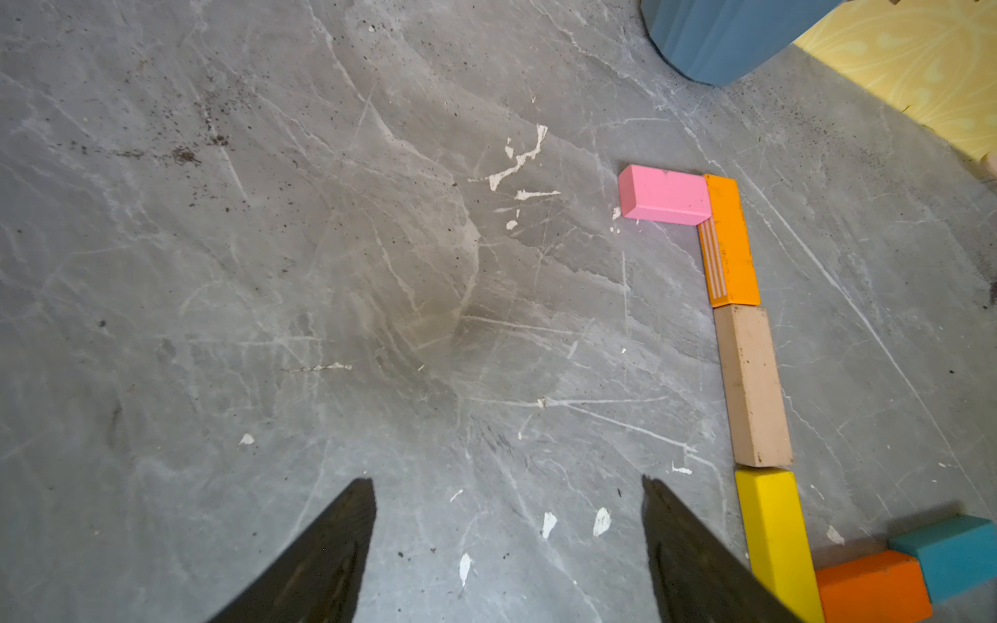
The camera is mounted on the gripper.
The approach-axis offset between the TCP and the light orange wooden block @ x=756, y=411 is ninety-three millimetres.
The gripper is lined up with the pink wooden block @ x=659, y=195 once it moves one hundred one millimetres right and forty-four millimetres up.
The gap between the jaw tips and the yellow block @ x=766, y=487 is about one hundred eighty-five millimetres.
